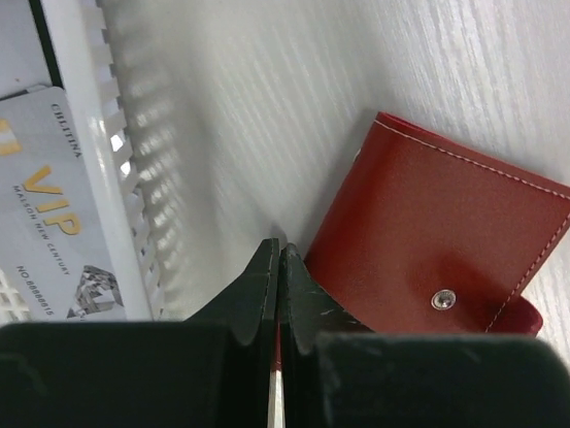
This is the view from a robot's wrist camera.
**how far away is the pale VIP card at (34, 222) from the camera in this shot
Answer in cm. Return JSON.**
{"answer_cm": 14.1}

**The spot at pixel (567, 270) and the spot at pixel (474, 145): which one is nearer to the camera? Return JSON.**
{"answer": "spot at pixel (474, 145)"}

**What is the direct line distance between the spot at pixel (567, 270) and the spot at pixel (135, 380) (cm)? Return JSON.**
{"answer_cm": 17.3}

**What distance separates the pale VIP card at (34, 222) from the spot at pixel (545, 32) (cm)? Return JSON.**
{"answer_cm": 17.8}

